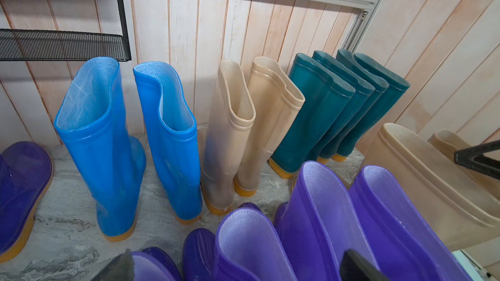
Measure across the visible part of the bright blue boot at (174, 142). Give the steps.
Physical span ≈ 28.3 cm
Edges: (157, 61), (191, 222)
Span in the image = √((191 - 157)² + (222 - 61)²) = 165 px
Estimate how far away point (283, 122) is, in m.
0.365
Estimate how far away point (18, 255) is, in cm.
35.3
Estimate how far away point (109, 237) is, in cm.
37.6
